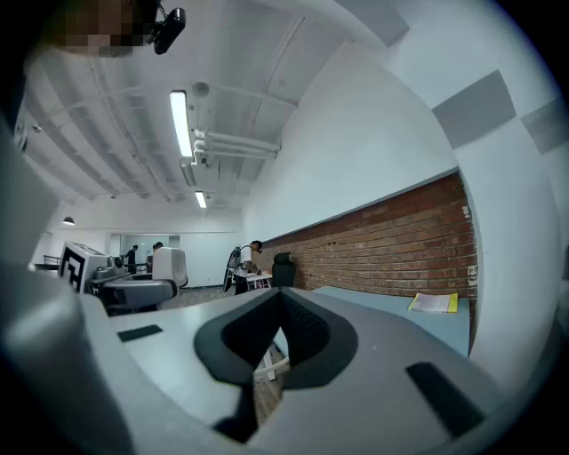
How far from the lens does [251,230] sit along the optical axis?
388.1cm

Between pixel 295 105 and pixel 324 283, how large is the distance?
234.4 cm

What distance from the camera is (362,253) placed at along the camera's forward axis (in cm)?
98.7

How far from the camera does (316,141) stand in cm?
125.5

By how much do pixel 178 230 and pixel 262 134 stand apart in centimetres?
450.2

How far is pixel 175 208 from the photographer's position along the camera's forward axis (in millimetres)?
4313

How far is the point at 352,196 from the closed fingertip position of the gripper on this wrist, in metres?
1.004

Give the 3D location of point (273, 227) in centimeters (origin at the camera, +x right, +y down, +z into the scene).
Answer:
(-18.0, 6.3, 232.3)

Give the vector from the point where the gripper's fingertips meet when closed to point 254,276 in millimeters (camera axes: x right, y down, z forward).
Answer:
(-520, 919, 2208)

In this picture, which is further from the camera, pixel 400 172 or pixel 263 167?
pixel 263 167

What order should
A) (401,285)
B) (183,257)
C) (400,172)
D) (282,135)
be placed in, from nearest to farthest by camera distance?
(183,257), (400,172), (401,285), (282,135)

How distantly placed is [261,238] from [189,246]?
326.2cm

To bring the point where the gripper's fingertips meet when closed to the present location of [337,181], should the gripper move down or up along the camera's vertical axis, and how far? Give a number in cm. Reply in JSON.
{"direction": "up", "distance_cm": 40.2}

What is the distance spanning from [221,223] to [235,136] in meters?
3.830

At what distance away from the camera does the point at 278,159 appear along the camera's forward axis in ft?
6.953

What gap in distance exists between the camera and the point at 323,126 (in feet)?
3.779

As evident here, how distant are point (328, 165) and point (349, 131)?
348mm

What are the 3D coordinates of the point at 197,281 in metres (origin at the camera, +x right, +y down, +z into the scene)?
(-3.056, 2.062, 4.091)

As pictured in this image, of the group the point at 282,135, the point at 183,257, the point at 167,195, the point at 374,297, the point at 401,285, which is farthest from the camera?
the point at 167,195

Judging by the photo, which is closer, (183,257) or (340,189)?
(183,257)

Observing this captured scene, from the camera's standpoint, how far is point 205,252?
4.435 metres

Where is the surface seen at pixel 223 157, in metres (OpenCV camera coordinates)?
(-1.297, -1.421, 2.593)

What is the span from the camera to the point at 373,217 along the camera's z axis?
903 mm

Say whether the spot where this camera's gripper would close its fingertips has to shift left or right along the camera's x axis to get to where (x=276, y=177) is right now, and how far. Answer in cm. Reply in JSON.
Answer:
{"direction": "left", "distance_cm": 10.7}

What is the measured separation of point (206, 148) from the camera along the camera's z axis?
5.747ft

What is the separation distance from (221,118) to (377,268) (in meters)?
2.804
